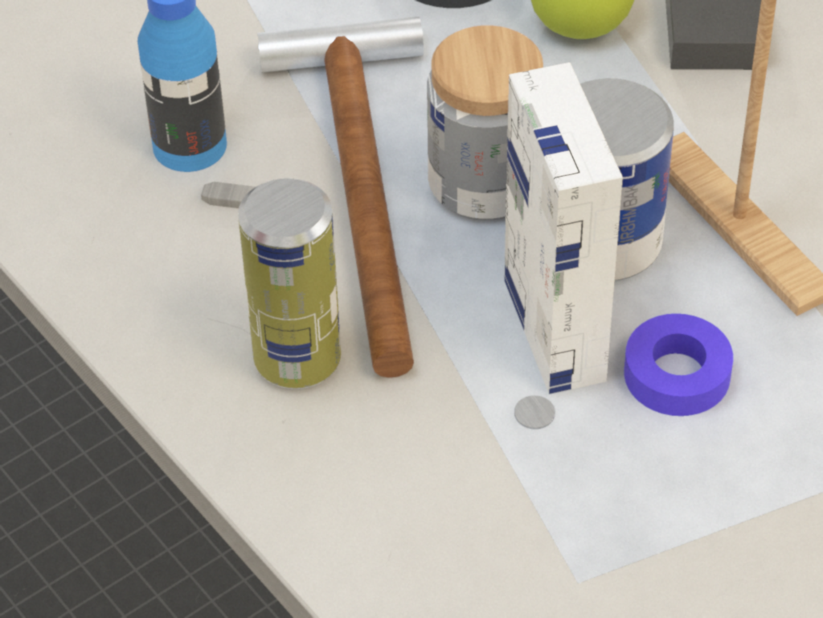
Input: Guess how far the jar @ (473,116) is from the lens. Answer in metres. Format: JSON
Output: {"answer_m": 1.38}
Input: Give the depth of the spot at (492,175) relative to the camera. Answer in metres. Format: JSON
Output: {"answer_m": 1.41}
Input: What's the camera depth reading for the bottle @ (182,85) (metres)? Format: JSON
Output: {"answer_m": 1.42}
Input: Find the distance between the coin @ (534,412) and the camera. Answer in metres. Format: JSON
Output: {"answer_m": 1.34}
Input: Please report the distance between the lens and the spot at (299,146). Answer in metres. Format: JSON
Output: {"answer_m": 1.49}
